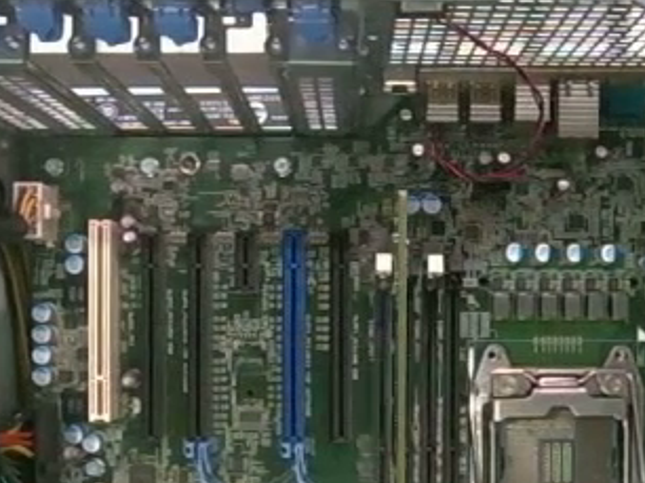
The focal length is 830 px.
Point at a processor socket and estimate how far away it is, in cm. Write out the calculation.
Position in the image: (559, 433)
Opposite edges: (470, 461), (643, 455)
Apparent span = √((643 − 470)² + (461 − 455)²) = 173 px
Real span ≈ 7.6 cm
Distance = focal length × real span / apparent span = 830 × 7.6 / 173 = 36.5 cm
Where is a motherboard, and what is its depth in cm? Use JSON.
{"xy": [428, 359], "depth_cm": 36.3}
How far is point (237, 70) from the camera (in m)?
0.268
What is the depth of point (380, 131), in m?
0.363
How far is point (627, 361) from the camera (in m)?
0.364
